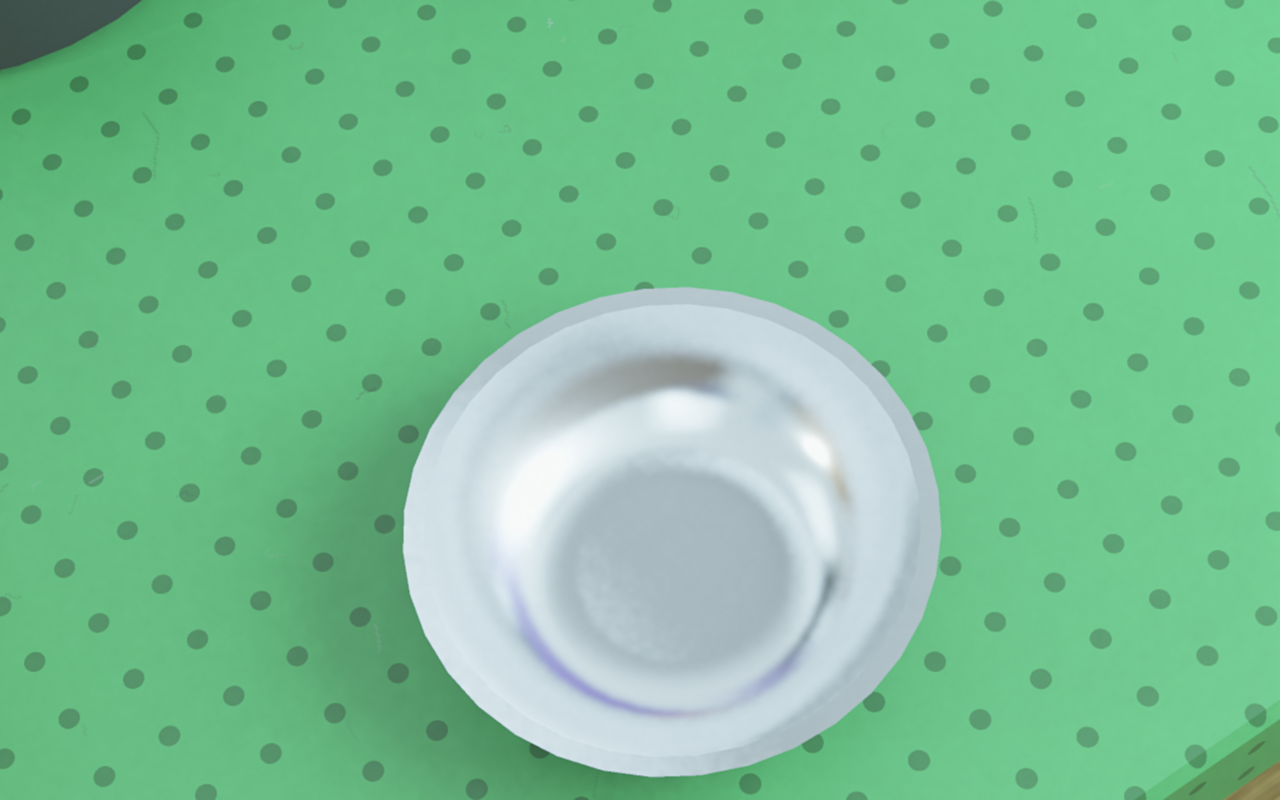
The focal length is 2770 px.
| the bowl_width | 7.9 centimeters |
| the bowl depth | 43.1 centimeters |
